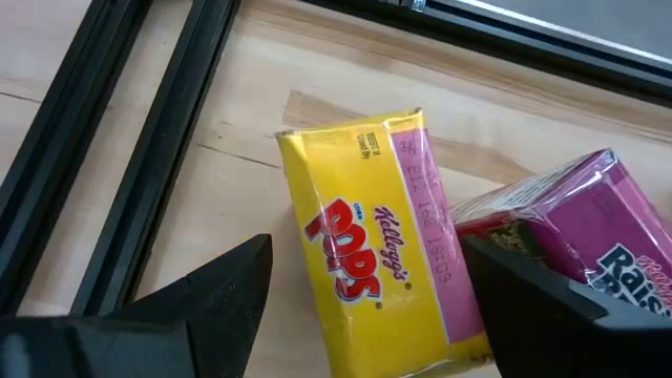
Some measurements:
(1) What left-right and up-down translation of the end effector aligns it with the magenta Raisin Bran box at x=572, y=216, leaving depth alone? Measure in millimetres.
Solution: right by 58 / up by 15
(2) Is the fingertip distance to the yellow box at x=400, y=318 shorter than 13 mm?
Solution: No
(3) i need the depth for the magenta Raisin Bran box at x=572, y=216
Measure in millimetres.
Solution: 97
